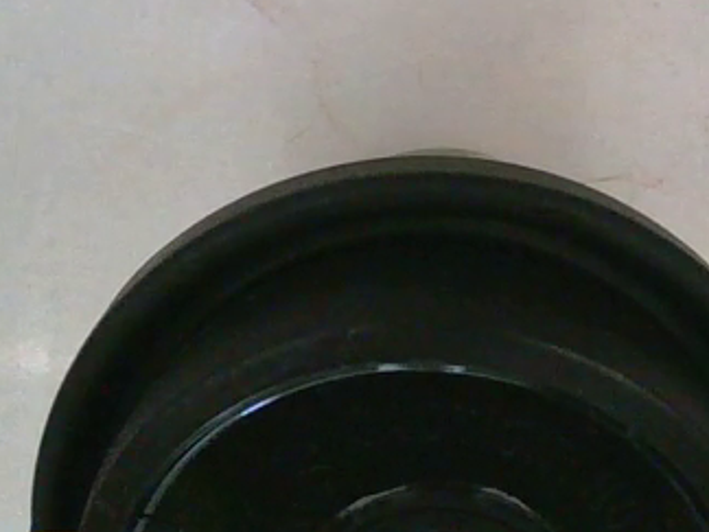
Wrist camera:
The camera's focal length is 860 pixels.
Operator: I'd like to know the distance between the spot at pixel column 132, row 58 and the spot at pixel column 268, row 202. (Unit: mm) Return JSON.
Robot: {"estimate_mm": 120}
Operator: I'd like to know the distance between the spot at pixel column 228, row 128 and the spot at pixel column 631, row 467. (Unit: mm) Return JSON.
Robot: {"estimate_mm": 139}
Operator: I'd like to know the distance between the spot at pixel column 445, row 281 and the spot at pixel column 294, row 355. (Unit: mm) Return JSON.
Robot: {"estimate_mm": 16}
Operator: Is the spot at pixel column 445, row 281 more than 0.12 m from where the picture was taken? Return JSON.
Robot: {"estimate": false}
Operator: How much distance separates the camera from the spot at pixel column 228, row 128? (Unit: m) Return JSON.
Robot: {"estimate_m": 0.194}
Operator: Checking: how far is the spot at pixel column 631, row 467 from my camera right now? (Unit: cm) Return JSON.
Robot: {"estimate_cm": 7.5}
